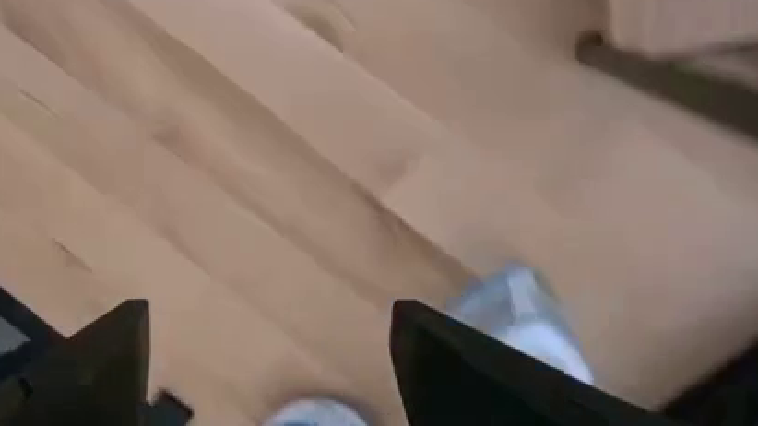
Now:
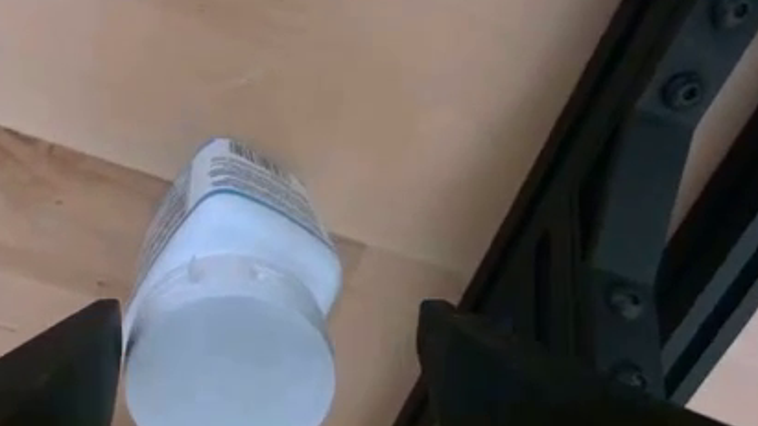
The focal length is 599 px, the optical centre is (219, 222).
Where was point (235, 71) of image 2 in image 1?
[554, 236]
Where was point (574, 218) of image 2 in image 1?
[752, 407]
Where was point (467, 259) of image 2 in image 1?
[659, 399]
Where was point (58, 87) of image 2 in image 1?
[441, 207]
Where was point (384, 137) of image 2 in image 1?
[634, 306]
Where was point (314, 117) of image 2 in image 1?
[593, 278]
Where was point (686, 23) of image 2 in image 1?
out of view
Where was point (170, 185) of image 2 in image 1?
[481, 283]
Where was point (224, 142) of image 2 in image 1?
[530, 274]
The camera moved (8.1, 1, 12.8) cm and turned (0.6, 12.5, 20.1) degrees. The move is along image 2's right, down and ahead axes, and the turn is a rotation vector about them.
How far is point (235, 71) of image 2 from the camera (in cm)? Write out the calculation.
Same point in image 1: (554, 236)
Lens distortion: small
With the camera's turn undone = (554, 236) rotated by (-0.6, -12.5, -20.1) degrees = (388, 156)
Parallax in x = 388 − 235 = 153 px
Pixels from centre = 388 − 219 = 169 px
Depth = (focal length × move right − pixels from centre × move ahead) / parallax = (599 × 8.1 − 169 × 12.8) / 153 = (4851.9 − 2163.2) / 153 = 2688.7 / 153 = 17.6 cm
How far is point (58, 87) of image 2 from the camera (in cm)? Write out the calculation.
Same point in image 1: (441, 207)
Lens distortion: small
With the camera's turn undone = (441, 207) rotated by (-0.6, -12.5, -20.1) degrees = (288, 164)
Parallax in x = 288 − 58 = 230 px
Pixels from centre = 288 − 219 = 69 px
Depth = (focal length × move right − pixels from centre × move ahead) / parallax = (599 × 8.1 − 69 × 12.8) / 230 = (4851.9 − 883.2) / 230 = 3968.7 / 230 = 17.3 cm
